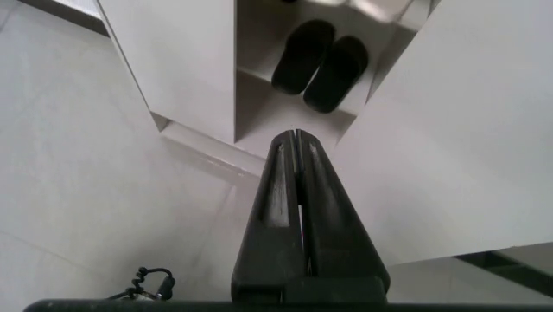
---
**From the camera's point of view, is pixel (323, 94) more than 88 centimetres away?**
No

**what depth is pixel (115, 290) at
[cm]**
76.8 centimetres

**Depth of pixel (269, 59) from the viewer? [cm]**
60.7 centimetres

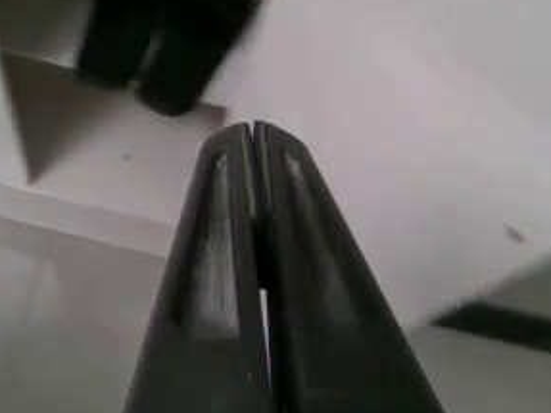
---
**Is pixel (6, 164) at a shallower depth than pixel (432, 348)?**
Yes

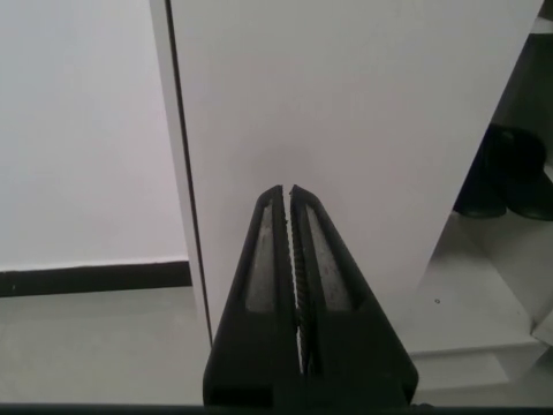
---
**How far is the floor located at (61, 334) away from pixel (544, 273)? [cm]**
72.9 centimetres

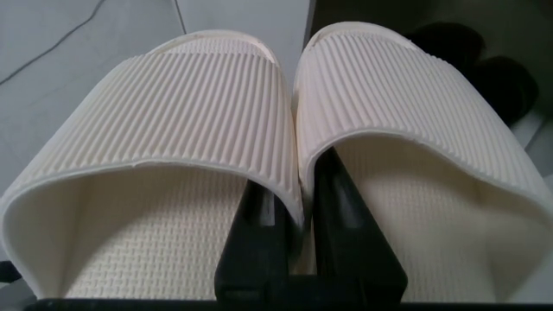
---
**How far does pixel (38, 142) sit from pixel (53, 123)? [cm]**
6.7 centimetres

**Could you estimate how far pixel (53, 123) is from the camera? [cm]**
82.1 centimetres

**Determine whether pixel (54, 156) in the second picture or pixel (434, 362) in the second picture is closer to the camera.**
Pixel (54, 156) in the second picture

